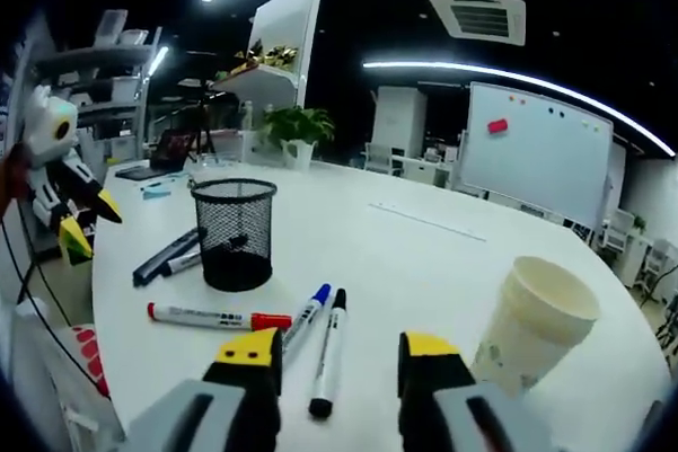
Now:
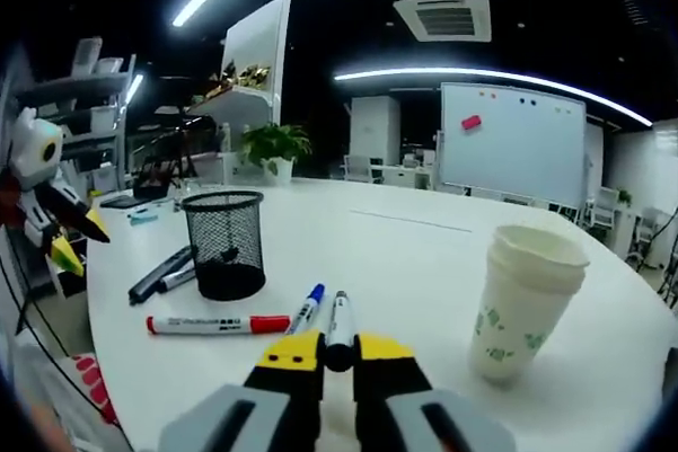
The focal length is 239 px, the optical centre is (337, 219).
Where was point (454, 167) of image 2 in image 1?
[475, 169]
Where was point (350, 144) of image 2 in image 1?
[373, 132]
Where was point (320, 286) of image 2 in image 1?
[327, 286]
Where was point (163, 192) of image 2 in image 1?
[179, 165]
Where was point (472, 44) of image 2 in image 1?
[505, 46]
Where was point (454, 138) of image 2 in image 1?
[478, 139]
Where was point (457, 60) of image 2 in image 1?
[489, 60]
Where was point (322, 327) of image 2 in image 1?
[321, 332]
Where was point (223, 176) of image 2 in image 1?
[242, 154]
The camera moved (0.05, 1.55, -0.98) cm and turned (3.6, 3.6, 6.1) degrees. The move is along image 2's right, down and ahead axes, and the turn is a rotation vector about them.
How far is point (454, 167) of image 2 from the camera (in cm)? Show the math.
In image 1: (475, 169)
Lens distortion: too large to triangulate
Estimated depth ≈ 116.6 cm
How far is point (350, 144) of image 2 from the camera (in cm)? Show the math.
In image 1: (373, 132)
Lens distortion: small
Corrected for the turn = (373, 132) rotated by (-3.6, -3.6, -6.1) degrees = (349, 147)
Parallax in y = 147 - 144 = 3 px, too small to triangulate
Estimated depth ≈ 590.1 cm
